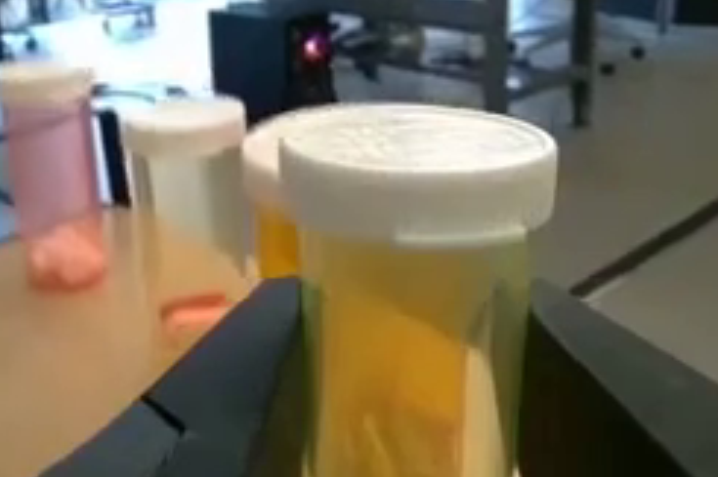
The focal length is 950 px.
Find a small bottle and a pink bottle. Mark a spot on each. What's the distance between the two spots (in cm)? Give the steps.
Small bottle: at (183, 133), depth ≈ 19.6 cm
Pink bottle: at (39, 89), depth ≈ 24.5 cm
Gap in the image plane ≈ 4.7 cm
Depth gap = 24.5 - 19.6 = 4.9 cm
Distance = √(gap in the image plane² + depth gap²) = √(4.7² + 4.9²) = 6.8 cm
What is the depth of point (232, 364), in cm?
8.0
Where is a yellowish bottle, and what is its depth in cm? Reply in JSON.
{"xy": [417, 182], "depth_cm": 8.9}
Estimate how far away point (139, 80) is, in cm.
397.5
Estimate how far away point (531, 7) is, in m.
3.53
